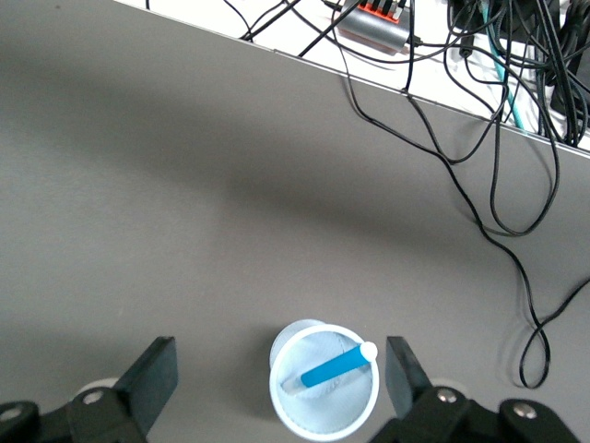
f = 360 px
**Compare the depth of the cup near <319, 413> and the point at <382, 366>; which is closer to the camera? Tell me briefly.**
Pretty sure it's the cup near <319, 413>.

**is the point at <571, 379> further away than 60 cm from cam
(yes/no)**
No.

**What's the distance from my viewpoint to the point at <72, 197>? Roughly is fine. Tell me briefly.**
37 cm or so.

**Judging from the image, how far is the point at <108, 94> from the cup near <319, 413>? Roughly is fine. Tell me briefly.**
Just about 40 cm.

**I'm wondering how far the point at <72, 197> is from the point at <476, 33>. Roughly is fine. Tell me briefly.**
It comes to 54 cm.

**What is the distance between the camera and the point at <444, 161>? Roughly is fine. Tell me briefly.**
Maybe 45 cm.

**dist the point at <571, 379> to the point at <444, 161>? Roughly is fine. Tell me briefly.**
Approximately 30 cm.

